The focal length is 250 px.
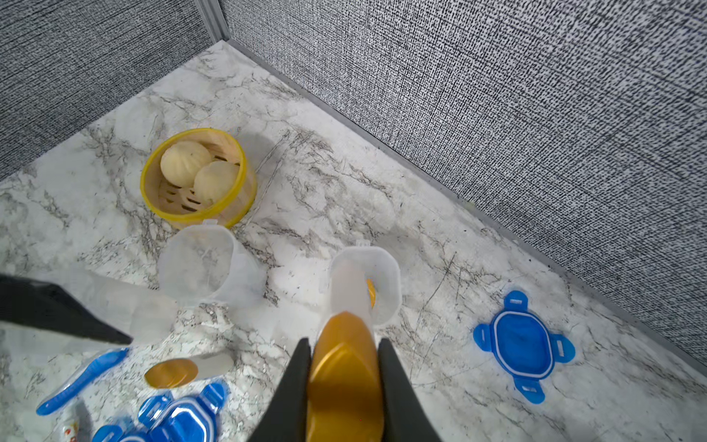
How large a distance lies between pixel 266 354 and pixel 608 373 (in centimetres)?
47.1

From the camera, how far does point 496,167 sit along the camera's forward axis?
386 mm

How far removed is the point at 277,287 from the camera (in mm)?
386

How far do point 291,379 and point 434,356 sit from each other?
13.42 inches

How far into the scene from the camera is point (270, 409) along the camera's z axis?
0.063 metres

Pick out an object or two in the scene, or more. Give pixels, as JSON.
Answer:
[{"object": "far-edge tub", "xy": [388, 267]}]

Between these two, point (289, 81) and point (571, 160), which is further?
point (289, 81)

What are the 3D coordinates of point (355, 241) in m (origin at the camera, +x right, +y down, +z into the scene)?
(0.019, 0.042, 0.418)

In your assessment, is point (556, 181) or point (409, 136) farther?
point (409, 136)

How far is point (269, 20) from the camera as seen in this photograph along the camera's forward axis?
54.3 cm

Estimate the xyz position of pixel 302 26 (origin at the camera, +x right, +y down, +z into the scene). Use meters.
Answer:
(-0.083, -0.347, 0.489)

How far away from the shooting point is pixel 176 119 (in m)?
0.526

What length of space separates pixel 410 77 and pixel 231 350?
18.54 inches

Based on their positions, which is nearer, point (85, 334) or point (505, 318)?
point (85, 334)

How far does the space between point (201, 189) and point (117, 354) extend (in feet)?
0.784

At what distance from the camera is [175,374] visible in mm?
236

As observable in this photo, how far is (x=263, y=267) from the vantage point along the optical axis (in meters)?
0.396

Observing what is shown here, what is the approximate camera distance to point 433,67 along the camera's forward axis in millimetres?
360
